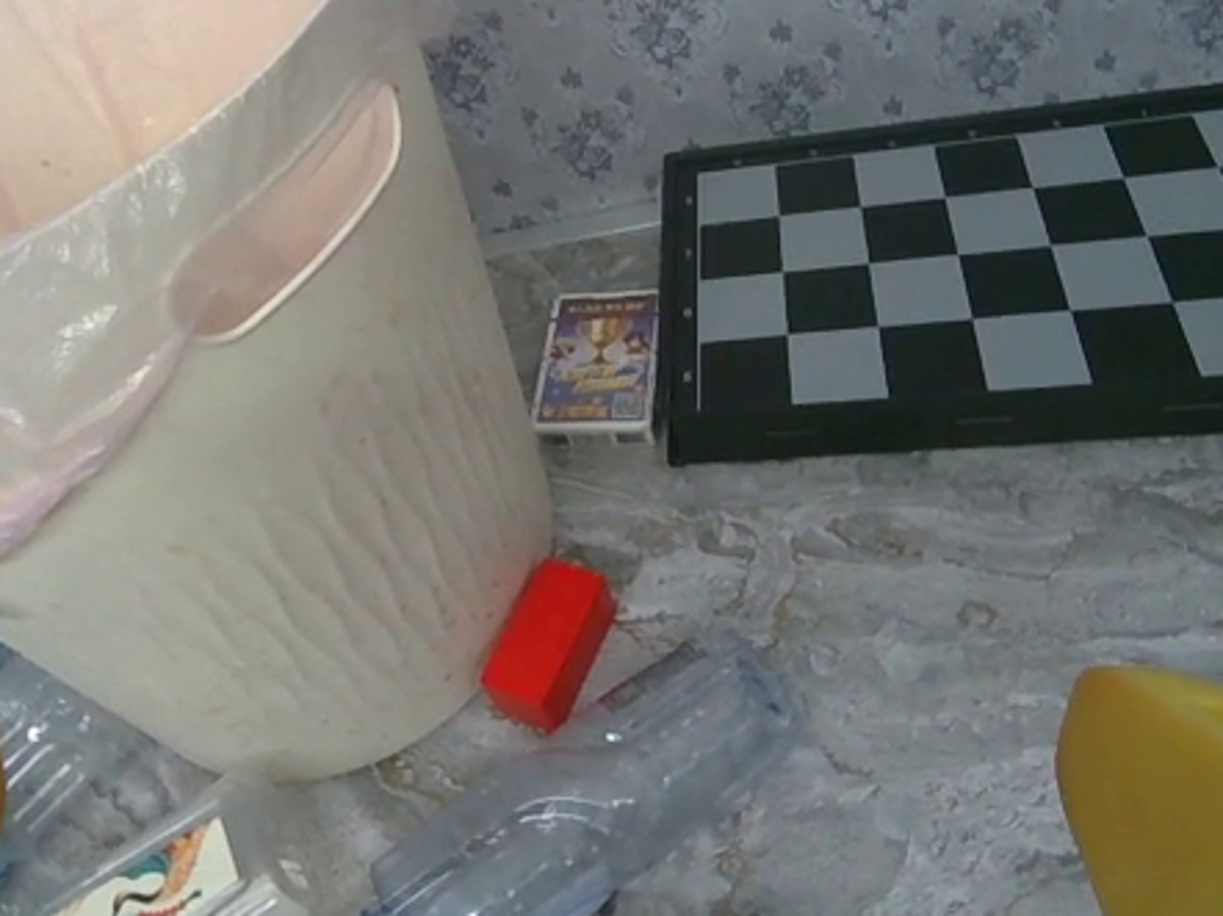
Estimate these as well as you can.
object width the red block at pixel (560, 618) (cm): 4
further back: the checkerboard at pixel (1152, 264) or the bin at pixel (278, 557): checkerboard
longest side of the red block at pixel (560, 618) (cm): 6
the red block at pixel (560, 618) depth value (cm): 44
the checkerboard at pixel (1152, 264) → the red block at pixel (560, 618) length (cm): 30
